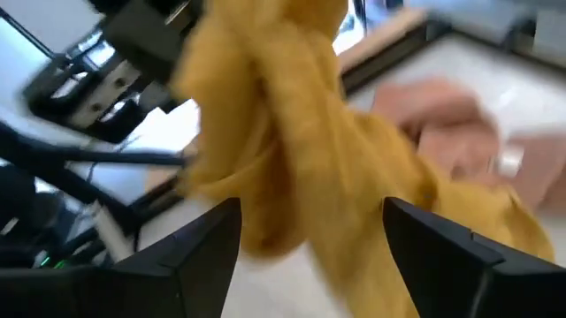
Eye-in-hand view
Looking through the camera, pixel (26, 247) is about 59.1 cm away.
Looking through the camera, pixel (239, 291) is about 40.8 cm away.
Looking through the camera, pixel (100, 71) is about 15.1 cm away.
